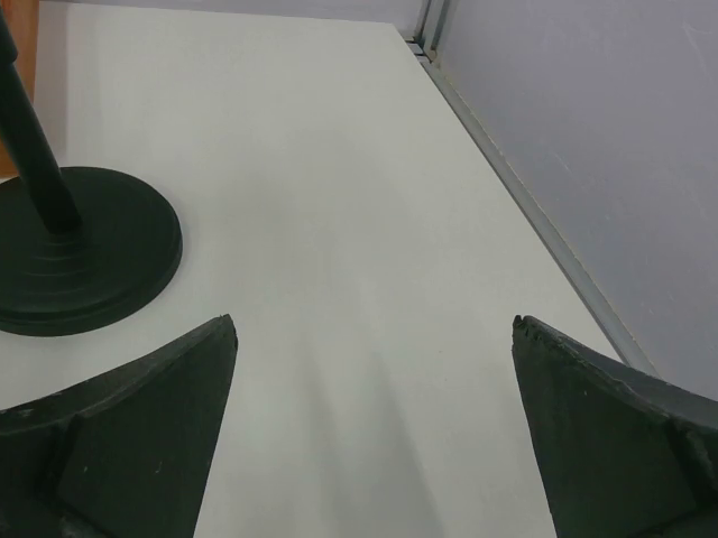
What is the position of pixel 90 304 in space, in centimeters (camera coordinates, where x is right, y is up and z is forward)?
(-13.2, -1.7, 24.3)

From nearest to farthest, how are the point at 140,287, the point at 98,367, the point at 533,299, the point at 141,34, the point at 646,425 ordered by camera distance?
the point at 646,425, the point at 98,367, the point at 140,287, the point at 533,299, the point at 141,34

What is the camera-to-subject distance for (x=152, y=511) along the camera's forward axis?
9.6 centimetres

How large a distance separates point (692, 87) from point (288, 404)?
30.4 cm

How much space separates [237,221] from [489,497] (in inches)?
8.40

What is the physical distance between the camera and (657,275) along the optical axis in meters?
0.329

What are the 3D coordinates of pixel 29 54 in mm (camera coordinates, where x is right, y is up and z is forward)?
(-238, 155, 358)

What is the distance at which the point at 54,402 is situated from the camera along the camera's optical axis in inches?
3.35

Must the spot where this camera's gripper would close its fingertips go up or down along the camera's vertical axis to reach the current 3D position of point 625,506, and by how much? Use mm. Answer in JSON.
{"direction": "down", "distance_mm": 23}

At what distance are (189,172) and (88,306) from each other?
0.125 m

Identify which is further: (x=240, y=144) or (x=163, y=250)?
(x=240, y=144)

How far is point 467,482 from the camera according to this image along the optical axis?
227 mm

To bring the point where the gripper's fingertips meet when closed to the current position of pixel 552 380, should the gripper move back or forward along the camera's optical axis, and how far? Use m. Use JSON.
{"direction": "back", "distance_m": 0.036}

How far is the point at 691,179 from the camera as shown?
0.298 m

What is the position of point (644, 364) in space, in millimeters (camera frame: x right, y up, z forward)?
(197, -66, 325)

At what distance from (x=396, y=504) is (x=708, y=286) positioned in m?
0.240

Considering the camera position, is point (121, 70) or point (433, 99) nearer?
point (121, 70)

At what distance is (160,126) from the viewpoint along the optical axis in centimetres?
35.9

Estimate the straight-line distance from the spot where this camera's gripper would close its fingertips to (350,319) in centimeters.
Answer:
12.8

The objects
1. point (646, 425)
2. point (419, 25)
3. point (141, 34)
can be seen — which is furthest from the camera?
point (419, 25)

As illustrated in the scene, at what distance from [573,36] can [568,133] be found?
0.244 ft

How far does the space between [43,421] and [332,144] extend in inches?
13.15

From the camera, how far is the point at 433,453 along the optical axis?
233 mm

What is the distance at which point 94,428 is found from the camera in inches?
3.04

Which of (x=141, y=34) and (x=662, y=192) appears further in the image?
(x=141, y=34)

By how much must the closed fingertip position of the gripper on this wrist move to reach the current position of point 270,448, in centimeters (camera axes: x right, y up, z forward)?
(-4.4, -6.5, 7.2)

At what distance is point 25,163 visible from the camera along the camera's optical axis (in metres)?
0.220
